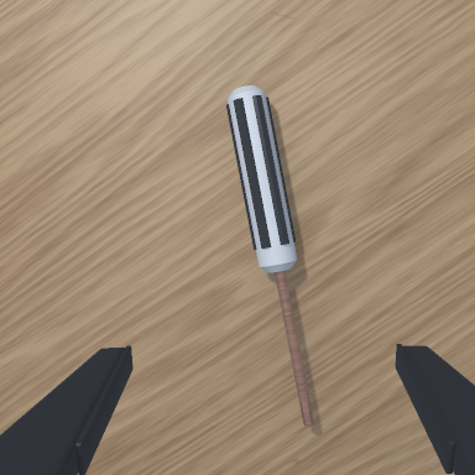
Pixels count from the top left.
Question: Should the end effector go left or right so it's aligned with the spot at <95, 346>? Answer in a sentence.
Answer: With the gripper as reference, the spot at <95, 346> sits to the left.

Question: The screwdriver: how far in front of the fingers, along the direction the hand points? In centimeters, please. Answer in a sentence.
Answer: Only counting the approach direction, the screwdriver is forward of the fingertip plane by 8.6 cm.

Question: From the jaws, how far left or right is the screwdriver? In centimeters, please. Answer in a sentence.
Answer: Seen from the wrist camera, the screwdriver is offset from the fingertips by 0.2 cm to the right.

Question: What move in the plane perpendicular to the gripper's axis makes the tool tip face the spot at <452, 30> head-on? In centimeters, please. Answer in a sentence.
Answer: Lining up the fingers on the spot at <452, 30> means moving them 7.4 cm to the right and 8.4 cm up.

